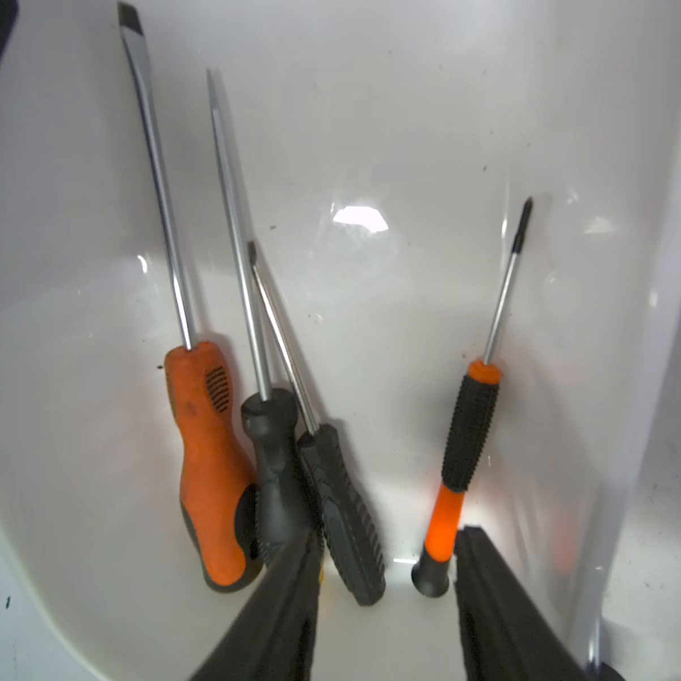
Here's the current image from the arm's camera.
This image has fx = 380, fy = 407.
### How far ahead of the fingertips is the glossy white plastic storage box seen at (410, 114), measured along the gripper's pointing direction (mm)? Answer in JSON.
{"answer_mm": 69}

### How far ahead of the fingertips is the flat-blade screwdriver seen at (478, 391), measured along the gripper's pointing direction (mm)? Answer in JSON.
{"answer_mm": 45}

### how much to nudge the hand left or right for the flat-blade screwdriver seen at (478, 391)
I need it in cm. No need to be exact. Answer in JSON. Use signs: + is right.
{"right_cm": 3}

